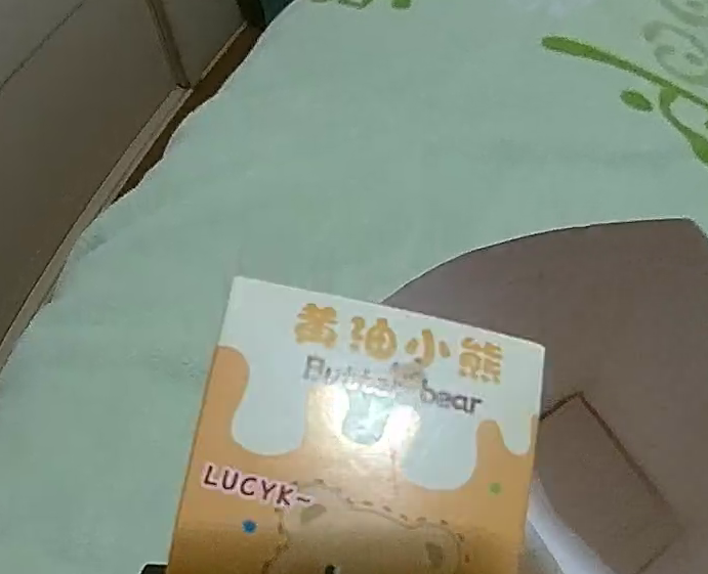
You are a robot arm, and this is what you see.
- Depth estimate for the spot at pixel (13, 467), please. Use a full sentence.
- Along the camera's viewing axis, the spot at pixel (13, 467) is 0.322 m out.
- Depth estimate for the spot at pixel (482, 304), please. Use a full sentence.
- Along the camera's viewing axis, the spot at pixel (482, 304) is 0.200 m out.
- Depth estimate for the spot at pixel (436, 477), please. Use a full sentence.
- Along the camera's viewing axis, the spot at pixel (436, 477) is 0.075 m out.
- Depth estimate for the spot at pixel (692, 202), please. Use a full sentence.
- Along the camera's viewing axis, the spot at pixel (692, 202) is 0.413 m out.
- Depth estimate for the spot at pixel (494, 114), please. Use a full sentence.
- Along the camera's viewing axis, the spot at pixel (494, 114) is 0.454 m out.
